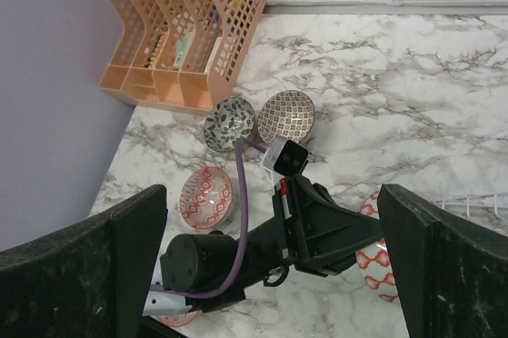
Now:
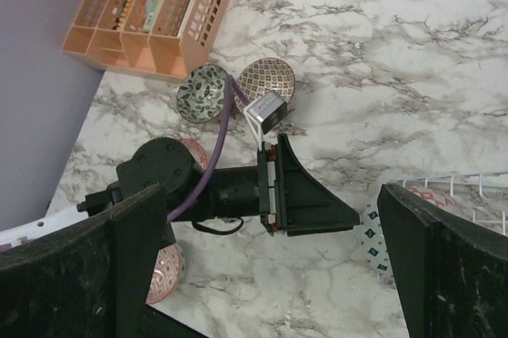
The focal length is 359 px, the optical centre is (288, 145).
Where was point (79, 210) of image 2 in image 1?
hidden
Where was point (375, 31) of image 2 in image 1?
[389, 63]
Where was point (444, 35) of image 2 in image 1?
[455, 66]
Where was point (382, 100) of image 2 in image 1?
[398, 127]
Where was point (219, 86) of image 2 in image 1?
[243, 118]
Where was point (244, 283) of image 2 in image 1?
[268, 307]
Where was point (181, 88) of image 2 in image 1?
[207, 120]
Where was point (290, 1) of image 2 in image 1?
[308, 38]
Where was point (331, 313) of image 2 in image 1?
[354, 336]
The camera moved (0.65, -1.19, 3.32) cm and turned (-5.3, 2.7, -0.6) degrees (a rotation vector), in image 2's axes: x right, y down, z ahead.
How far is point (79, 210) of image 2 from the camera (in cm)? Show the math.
Match in image 1: hidden, so can't triangulate
Estimated depth ~ 36.3 cm
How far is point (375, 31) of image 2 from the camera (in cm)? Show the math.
Match in image 1: (389, 63)
Lens distortion: small
Without the rotation = (389, 63) rotated by (5.3, -2.7, 0.6) degrees = (374, 29)
Parallax in y = 29 - 31 = -2 px, too small to triangulate
Estimated depth ~ 63.8 cm
